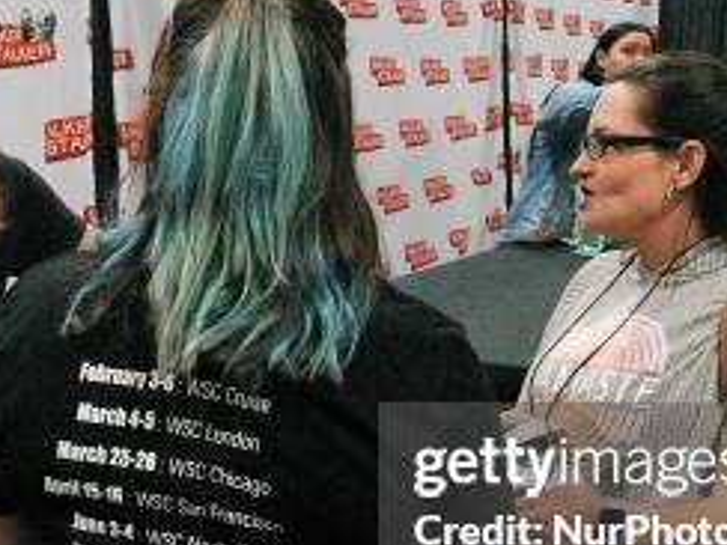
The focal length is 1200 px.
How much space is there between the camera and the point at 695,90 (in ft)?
4.60

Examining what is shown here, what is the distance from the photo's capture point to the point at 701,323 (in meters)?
1.33

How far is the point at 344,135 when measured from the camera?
897 millimetres

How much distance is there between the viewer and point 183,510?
870mm

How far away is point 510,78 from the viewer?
198 inches

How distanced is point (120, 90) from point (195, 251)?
5.87 ft

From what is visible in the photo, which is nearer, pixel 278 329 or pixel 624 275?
pixel 278 329

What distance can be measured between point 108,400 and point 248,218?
0.17 metres

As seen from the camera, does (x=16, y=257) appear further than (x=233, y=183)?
Yes

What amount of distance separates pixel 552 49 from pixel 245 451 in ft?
16.0

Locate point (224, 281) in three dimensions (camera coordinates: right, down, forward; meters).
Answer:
(-0.10, 0.01, 0.85)

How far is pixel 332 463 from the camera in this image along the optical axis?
0.86 meters

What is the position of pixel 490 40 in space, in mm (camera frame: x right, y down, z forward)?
(479, -897, 4763)

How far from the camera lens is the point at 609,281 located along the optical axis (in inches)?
60.2

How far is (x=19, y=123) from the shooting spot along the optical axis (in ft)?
7.41

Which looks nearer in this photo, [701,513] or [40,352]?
[40,352]

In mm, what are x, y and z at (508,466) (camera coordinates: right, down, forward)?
(107, 146, 924)

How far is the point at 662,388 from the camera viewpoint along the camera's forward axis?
1342 millimetres

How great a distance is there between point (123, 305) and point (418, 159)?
3405 mm

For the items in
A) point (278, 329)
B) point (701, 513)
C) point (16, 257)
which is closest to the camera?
point (278, 329)

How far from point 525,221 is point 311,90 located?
3.20 metres

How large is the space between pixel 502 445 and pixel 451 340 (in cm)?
9

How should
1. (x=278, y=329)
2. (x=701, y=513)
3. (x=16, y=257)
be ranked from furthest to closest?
(x=16, y=257), (x=701, y=513), (x=278, y=329)
